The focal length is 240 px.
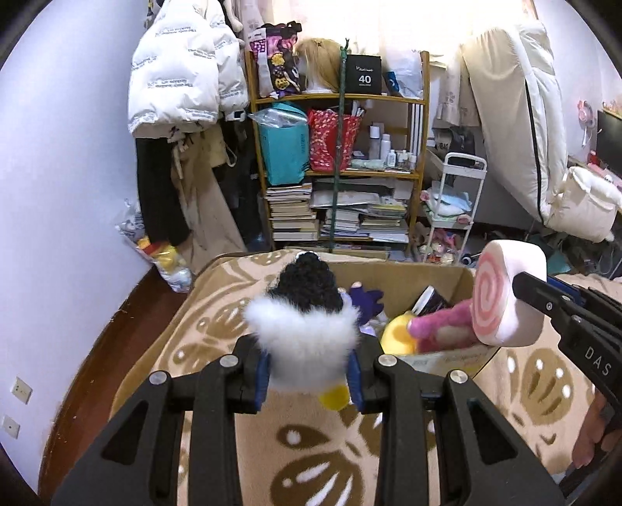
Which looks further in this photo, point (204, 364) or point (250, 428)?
point (204, 364)

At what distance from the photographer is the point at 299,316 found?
94 mm

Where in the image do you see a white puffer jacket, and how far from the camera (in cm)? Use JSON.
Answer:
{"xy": [183, 70], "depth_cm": 45.0}

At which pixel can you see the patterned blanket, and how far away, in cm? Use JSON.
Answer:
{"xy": [202, 339], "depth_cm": 35.8}

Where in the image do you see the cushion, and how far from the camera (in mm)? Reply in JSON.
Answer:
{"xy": [505, 296], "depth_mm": 121}

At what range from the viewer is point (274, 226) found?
1102 millimetres

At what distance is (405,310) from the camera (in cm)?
34.9

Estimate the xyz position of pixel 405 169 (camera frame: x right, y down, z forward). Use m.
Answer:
(0.431, -0.372, 0.946)

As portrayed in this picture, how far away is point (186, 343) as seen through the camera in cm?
35.1

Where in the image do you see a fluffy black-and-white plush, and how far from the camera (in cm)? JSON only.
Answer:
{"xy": [307, 331], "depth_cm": 9.2}

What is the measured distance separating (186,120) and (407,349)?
28.06 inches

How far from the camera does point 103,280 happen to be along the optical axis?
758 millimetres

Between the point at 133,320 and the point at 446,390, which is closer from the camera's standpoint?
the point at 446,390

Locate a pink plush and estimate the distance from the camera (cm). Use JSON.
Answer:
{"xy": [439, 327], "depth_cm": 22.8}

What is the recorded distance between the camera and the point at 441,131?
764 mm

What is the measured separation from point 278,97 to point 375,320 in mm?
842

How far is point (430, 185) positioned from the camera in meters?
0.989

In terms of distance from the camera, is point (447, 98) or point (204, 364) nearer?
point (204, 364)

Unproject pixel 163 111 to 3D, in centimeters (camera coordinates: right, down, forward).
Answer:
(-36.7, -36.4, 45.2)

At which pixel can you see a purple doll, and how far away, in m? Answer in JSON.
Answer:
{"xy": [366, 300], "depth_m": 0.319}

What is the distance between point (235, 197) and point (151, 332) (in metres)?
0.758

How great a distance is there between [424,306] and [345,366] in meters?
0.262

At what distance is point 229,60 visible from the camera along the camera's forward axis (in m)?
0.575
